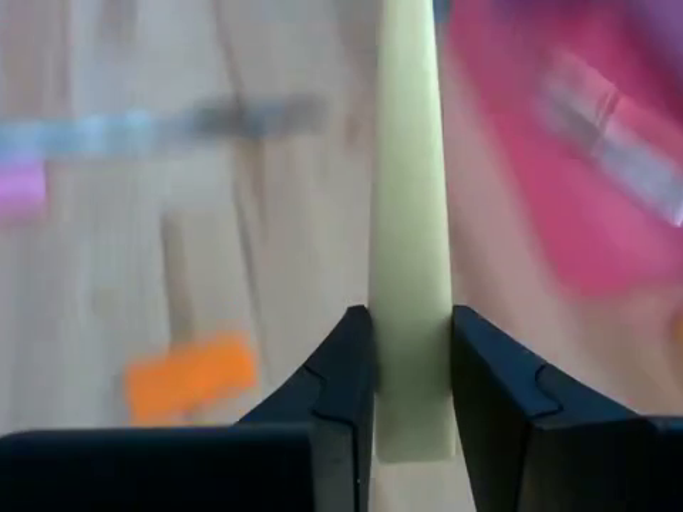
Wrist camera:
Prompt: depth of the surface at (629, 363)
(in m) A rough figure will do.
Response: 0.26

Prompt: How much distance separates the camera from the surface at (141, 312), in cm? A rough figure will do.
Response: 25

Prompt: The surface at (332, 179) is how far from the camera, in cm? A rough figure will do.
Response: 29

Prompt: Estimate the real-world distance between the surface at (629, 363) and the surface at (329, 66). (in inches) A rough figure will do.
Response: 11

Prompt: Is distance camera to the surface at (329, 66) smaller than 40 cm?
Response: yes

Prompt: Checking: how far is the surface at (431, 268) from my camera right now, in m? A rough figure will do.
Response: 0.10

